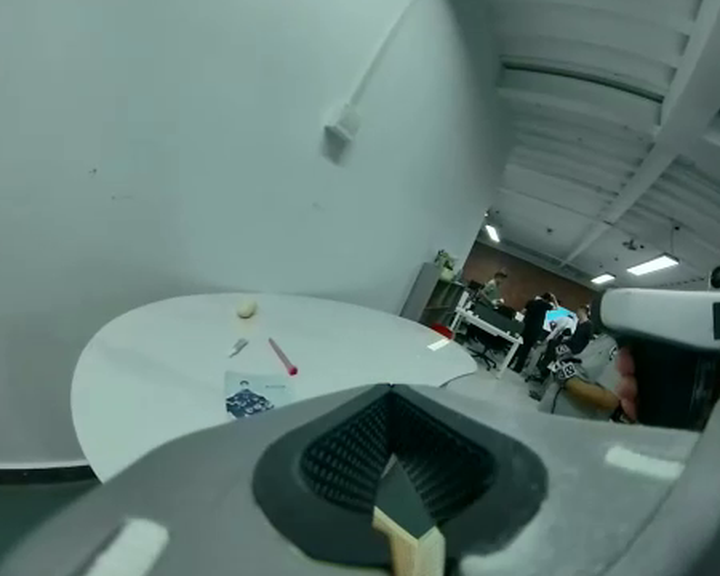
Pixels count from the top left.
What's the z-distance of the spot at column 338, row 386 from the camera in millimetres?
490 millimetres.
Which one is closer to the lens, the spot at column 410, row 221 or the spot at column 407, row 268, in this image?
The spot at column 410, row 221.
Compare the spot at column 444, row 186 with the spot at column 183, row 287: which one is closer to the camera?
The spot at column 183, row 287.
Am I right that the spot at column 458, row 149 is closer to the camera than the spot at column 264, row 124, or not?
No.
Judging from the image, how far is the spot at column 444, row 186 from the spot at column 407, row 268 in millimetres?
526 millimetres.
